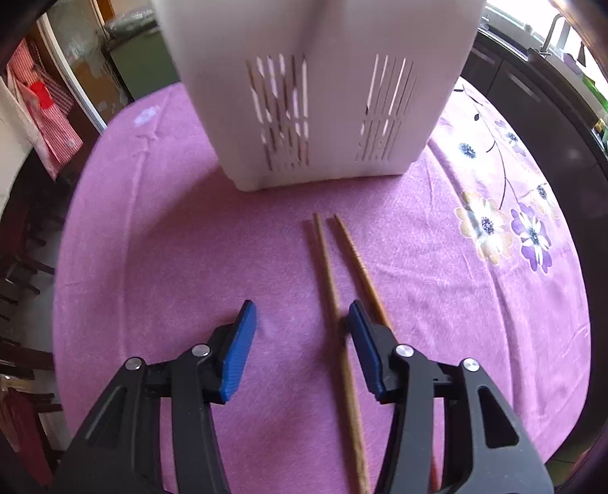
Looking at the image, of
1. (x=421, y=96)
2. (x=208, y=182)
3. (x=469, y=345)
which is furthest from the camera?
(x=208, y=182)

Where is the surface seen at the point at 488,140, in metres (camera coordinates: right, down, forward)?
(0.215, -0.125, 0.182)

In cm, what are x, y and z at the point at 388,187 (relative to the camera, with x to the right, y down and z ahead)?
(6.2, -4.4, 15.7)

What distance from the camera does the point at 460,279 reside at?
130 mm

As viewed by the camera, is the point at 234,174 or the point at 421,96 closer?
the point at 421,96

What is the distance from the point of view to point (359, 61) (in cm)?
7.2

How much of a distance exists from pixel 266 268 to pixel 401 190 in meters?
0.109

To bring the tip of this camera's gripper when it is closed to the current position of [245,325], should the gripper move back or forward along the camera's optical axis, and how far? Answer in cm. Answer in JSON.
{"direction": "back", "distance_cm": 3.1}

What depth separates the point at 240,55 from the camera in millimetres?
65

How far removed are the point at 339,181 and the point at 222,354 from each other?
0.133m

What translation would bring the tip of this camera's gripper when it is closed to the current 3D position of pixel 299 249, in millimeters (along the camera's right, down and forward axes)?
(-1, -35, 11)

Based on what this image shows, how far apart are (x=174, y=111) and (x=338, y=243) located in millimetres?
244

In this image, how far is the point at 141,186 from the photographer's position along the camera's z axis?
169 mm

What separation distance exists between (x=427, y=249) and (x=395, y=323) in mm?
54

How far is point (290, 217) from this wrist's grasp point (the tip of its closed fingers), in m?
0.059

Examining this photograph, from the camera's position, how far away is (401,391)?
0.061 meters

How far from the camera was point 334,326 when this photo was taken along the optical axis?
0.124 meters

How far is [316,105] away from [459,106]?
25.0 cm

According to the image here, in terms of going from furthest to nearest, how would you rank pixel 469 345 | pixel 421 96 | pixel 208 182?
pixel 208 182 > pixel 469 345 > pixel 421 96

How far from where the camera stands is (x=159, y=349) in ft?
0.393

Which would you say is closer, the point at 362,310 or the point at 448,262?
the point at 362,310

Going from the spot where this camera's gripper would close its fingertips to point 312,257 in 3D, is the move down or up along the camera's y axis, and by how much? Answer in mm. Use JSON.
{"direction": "up", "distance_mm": 30}

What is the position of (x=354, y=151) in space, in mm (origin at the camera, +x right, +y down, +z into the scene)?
(32, -59, 131)

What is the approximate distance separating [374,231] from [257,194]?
0.083 meters

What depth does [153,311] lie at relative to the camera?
0.129 metres

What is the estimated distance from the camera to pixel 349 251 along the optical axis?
0.140m
